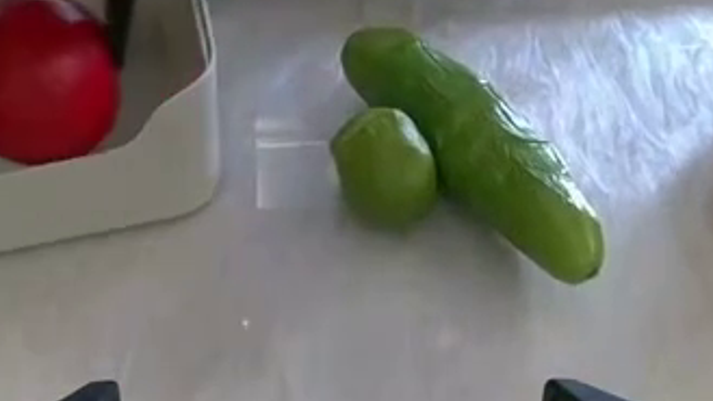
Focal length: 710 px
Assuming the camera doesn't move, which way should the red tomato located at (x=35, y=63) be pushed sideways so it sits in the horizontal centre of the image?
right

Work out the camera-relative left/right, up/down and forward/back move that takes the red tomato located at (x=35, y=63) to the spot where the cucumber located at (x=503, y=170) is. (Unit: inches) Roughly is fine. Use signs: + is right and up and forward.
(+7, -1, +1)

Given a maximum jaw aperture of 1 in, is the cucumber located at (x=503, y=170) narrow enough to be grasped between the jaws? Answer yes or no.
No

